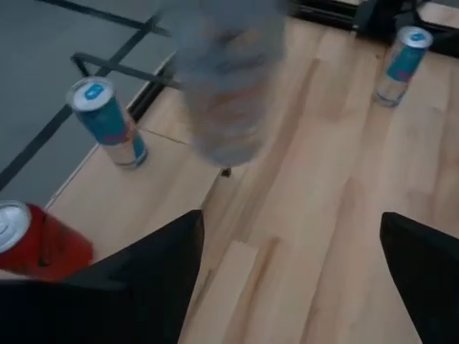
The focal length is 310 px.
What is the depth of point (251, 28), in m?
0.119
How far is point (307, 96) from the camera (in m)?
0.601
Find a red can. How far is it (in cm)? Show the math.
Position in the image: (18, 239)
Endpoints: (21, 273), (37, 206)
Size in pixels = √((37 - 21)² + (273 - 206)²) = 69 px
Real size ≈ 6.7 cm
Distance from the camera = focal length × real size / size in pixels = 310 × 6.7 / 69 = 30.1 cm
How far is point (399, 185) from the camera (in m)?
0.508
